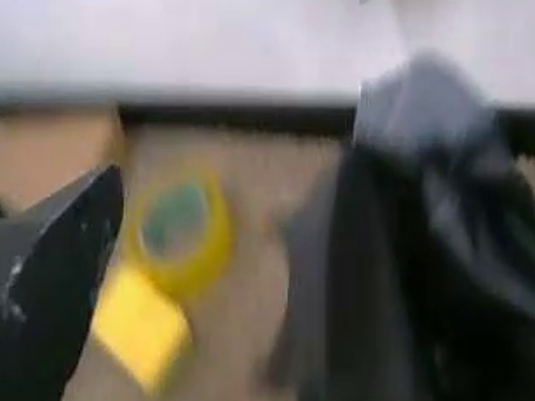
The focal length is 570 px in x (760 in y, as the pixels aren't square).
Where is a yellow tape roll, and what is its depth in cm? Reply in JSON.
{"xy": [180, 225], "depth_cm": 67.9}
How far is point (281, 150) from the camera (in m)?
0.704
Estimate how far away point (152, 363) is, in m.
0.574
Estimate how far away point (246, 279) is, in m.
0.623
